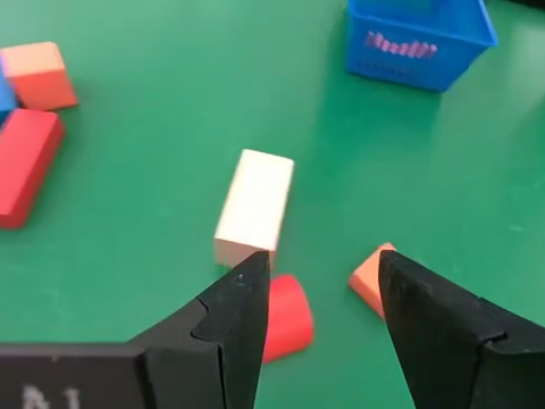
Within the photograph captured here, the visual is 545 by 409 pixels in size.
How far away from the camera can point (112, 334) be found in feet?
0.596

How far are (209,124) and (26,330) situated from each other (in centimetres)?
16.4

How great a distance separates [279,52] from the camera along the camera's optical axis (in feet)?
1.073

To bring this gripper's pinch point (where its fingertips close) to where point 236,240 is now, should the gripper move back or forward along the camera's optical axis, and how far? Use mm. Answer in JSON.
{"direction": "forward", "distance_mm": 73}

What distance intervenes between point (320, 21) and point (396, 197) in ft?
0.706

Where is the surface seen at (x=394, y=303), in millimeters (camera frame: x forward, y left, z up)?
(90, -30, -25)

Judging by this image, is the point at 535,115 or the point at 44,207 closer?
the point at 44,207

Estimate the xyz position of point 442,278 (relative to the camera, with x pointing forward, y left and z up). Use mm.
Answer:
(82, -39, -17)

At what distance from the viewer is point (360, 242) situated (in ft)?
0.742

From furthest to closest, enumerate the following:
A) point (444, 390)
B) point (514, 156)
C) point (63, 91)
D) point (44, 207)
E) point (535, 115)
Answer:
point (535, 115), point (514, 156), point (63, 91), point (44, 207), point (444, 390)

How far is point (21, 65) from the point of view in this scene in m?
0.233

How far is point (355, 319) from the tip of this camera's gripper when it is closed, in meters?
0.103

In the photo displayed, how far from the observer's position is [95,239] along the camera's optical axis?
0.686 feet

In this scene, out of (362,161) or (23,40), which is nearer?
(362,161)

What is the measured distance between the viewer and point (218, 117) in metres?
0.274

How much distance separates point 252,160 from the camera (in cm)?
20.9

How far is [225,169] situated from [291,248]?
0.231 ft

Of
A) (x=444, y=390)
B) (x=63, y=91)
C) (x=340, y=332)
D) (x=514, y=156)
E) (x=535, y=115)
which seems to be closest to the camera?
(x=444, y=390)

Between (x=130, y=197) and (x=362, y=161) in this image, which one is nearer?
(x=130, y=197)

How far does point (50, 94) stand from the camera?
243 mm

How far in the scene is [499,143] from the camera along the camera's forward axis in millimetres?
293

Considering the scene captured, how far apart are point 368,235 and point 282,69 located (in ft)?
0.548

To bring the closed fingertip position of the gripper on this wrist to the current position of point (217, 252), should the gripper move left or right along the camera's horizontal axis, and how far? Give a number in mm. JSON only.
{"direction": "left", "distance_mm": 44}

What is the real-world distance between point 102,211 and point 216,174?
0.234 feet

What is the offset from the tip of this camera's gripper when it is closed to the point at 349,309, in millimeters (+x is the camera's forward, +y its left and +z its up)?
(92, -27, -38)

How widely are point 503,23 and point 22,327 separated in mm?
525

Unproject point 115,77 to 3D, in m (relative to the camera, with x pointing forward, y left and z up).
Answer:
(0.284, 0.119, 0.096)
